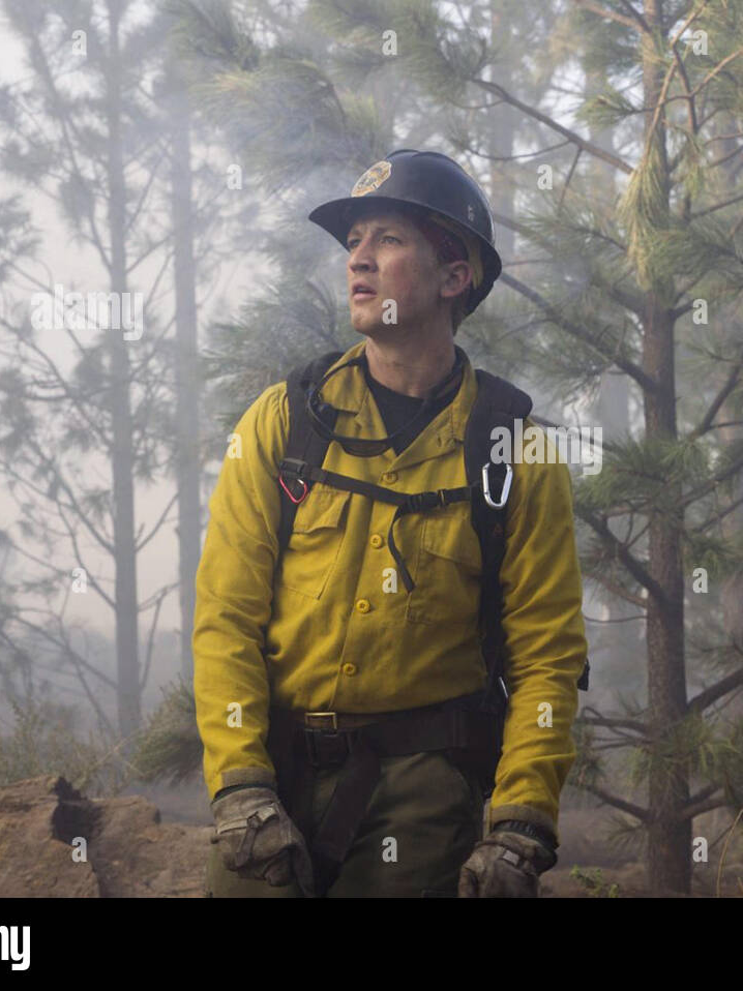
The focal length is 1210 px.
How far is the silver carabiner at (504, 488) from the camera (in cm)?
319.1
